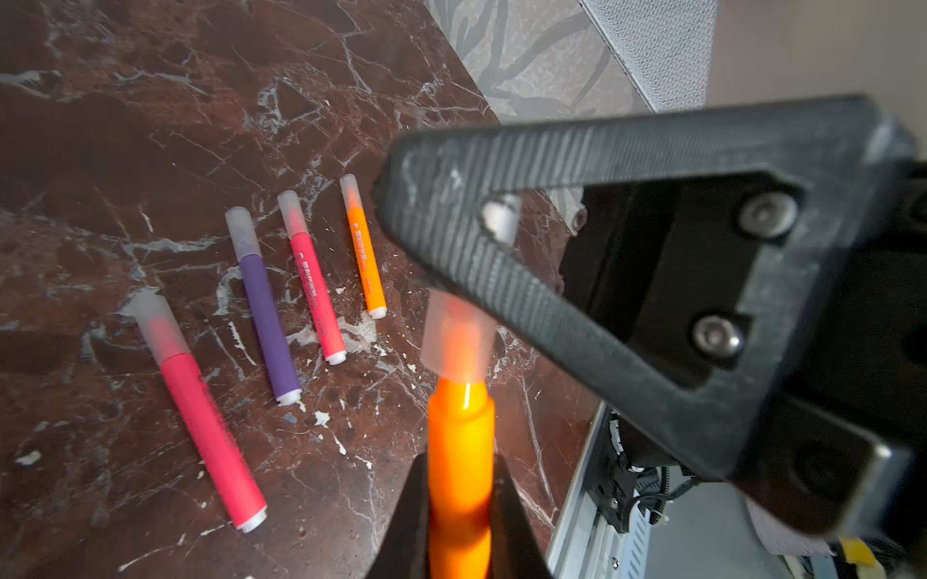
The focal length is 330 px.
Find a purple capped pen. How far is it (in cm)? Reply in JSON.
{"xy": [263, 321], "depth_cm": 21.9}
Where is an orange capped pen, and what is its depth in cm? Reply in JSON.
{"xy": [365, 255], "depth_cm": 28.7}
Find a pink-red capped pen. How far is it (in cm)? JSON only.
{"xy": [201, 416], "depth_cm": 18.0}
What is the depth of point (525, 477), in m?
0.32
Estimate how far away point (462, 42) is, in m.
0.65
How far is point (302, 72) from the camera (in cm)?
34.2
